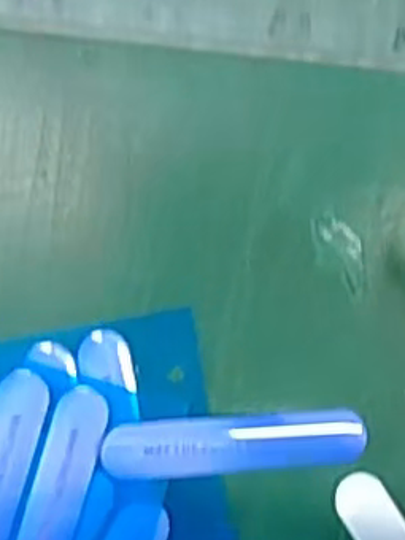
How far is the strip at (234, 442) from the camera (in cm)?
18.4
